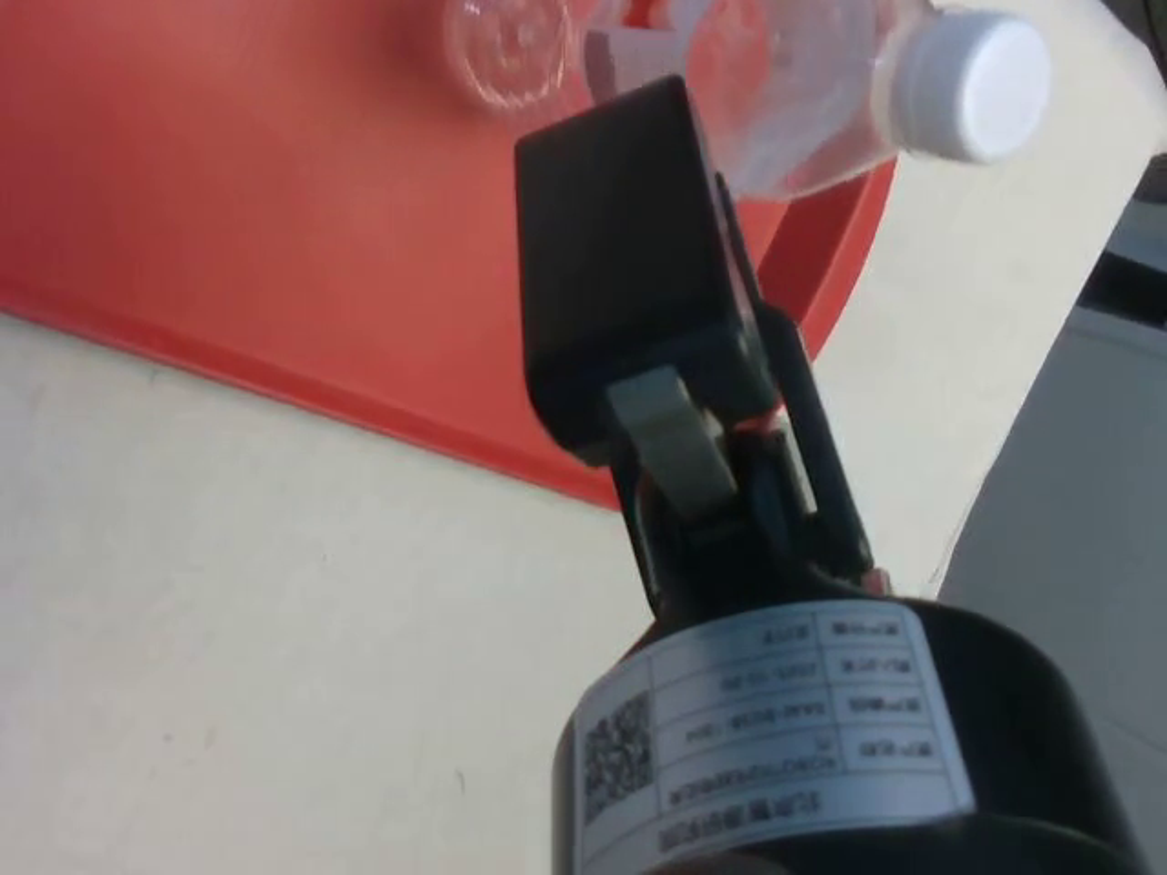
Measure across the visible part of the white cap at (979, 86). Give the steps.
Real size ≈ 3.4 cm
Edge pixels: (893, 80), (1050, 92)
Apparent size = sqrt((1050 - 893)^2 + (92 - 80)^2) = 157 px
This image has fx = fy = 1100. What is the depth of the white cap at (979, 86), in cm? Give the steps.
Distance from the camera = focal length * real size / apparent size = 1100 * 3.4 / 157 = 23.8 cm
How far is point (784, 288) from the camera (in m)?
0.518
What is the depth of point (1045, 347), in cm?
66.3
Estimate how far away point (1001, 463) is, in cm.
135.2
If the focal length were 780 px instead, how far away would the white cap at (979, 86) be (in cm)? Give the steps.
Distance from the camera = focal length * real size / apparent size = 780 * 3.4 / 157 = 16.9 cm
